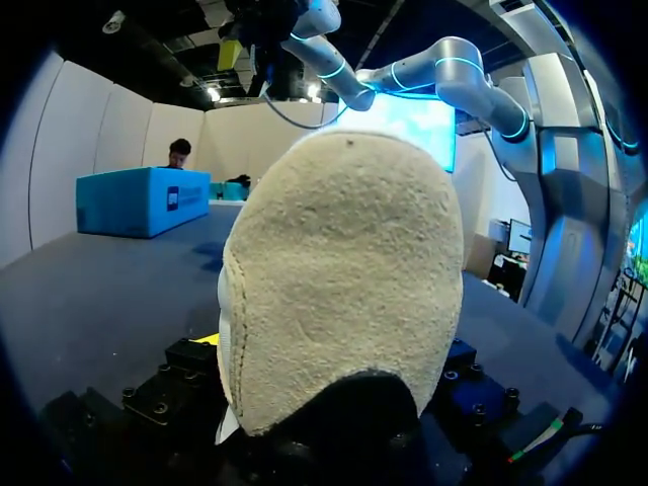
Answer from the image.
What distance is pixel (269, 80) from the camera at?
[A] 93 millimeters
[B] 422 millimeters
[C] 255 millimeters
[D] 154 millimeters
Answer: C
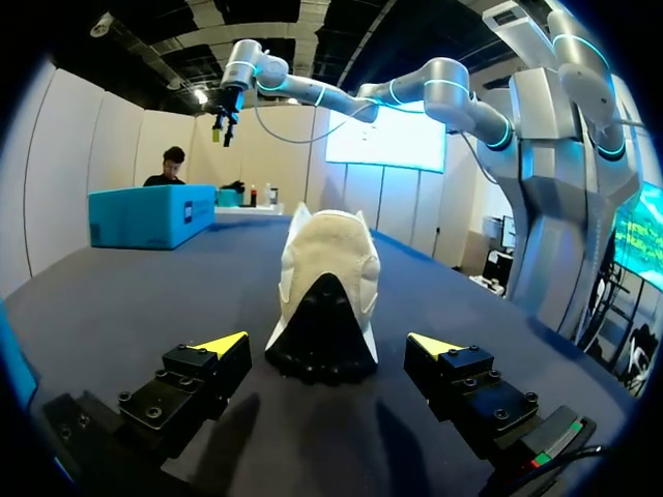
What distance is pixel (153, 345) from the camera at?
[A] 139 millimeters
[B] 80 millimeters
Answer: A
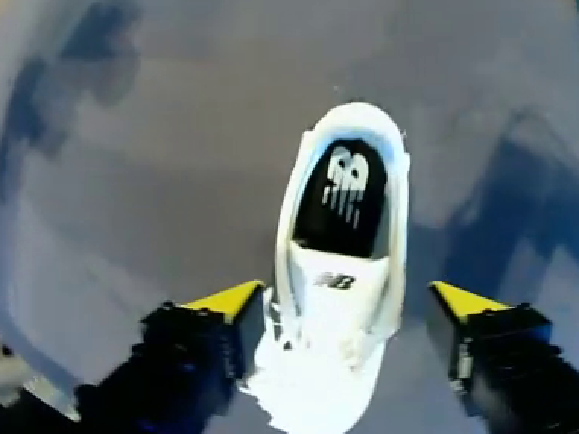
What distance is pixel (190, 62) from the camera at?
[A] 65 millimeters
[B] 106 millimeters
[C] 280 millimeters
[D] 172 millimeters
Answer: C
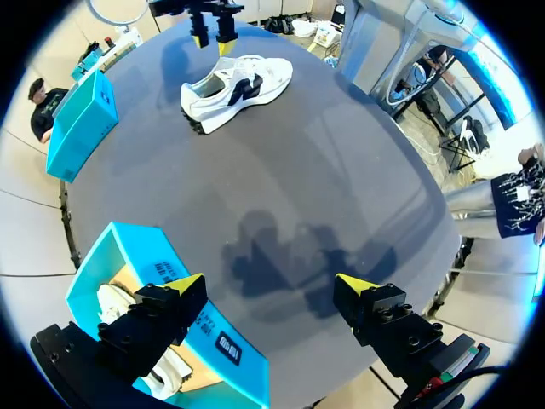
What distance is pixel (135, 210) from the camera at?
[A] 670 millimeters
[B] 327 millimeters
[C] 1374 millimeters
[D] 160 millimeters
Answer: B
